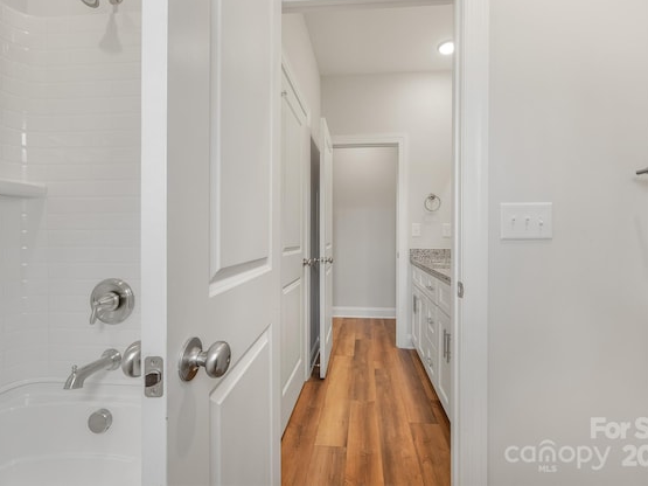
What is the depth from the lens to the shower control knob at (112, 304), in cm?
107.2
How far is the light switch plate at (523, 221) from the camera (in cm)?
108.3
